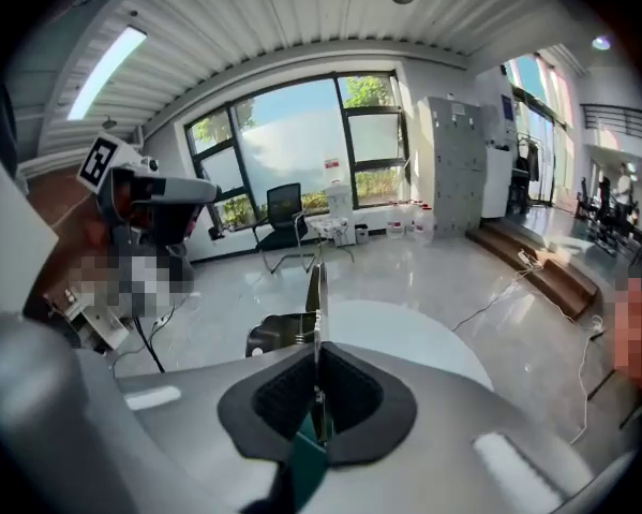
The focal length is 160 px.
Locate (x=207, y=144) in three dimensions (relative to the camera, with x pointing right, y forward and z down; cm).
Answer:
(-190.7, 209.1, -191.1)

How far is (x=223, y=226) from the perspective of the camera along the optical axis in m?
2.726

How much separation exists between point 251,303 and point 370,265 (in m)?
1.334

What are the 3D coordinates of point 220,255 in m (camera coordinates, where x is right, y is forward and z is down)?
(-1.841, 2.685, -0.030)

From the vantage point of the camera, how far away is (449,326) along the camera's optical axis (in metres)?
0.888

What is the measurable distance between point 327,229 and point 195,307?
178.7 centimetres

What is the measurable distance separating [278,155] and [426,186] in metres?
2.197

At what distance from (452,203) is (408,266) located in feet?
3.764

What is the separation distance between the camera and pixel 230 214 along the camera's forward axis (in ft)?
8.667

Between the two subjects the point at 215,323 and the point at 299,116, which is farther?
the point at 299,116

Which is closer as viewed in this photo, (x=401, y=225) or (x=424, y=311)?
(x=424, y=311)

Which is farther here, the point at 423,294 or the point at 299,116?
the point at 299,116

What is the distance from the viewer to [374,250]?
2.042m

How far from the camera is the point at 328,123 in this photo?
201.6 cm

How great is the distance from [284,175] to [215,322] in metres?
2.252

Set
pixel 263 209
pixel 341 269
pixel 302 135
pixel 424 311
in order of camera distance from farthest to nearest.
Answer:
1. pixel 263 209
2. pixel 302 135
3. pixel 341 269
4. pixel 424 311

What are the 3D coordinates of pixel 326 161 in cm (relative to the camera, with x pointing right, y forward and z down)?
(6.5, 185.9, -119.1)

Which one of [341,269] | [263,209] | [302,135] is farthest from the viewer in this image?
[263,209]

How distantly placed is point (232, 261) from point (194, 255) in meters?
0.934

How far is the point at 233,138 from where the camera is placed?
81.19 inches

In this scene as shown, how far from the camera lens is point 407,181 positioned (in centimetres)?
231.4

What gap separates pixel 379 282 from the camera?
1484mm

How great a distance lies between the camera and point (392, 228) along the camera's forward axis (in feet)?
7.170
